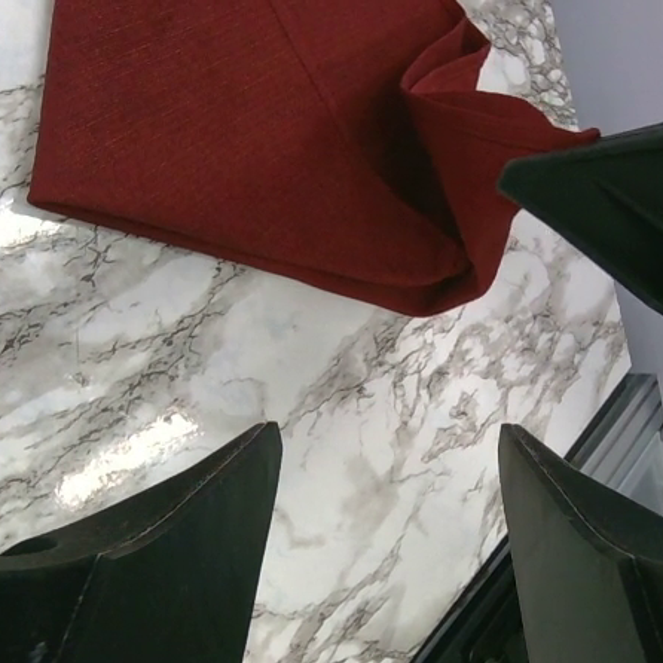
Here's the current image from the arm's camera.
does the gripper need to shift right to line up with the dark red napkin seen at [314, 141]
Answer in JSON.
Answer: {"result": false}
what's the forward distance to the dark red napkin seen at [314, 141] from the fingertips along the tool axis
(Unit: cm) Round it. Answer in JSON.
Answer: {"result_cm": 22}
